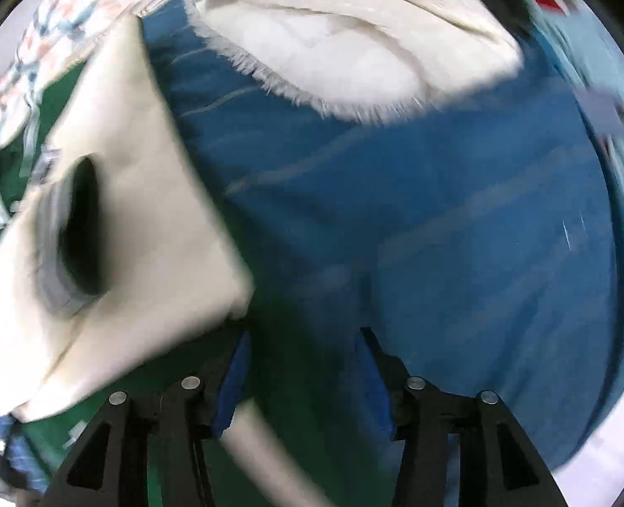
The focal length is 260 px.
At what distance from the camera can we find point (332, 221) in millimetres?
108

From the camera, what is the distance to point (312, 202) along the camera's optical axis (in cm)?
10.8

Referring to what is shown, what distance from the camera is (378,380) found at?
0.245 ft

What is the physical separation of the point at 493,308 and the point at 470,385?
4.2cm

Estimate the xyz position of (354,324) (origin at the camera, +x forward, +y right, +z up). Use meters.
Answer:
(0.105, 0.018, -0.030)

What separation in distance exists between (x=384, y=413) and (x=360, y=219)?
7.7 centimetres

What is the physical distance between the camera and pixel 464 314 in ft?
0.347

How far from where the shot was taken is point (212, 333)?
0.097 m

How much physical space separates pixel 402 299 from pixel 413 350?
0.080 ft

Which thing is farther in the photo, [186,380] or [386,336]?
[386,336]

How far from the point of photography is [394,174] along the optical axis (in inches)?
4.32

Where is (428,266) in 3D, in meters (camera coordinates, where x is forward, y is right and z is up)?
(0.108, 0.053, -0.005)

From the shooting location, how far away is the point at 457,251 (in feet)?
0.354

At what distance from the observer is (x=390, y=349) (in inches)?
4.11

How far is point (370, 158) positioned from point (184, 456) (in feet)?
0.413

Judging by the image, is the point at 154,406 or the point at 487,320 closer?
the point at 154,406

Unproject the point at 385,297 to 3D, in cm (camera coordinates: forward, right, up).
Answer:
(10.6, 3.2, -1.9)

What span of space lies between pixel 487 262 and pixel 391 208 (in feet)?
0.191

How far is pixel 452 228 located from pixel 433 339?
5.3 centimetres

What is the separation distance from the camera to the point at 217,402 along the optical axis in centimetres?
6.1
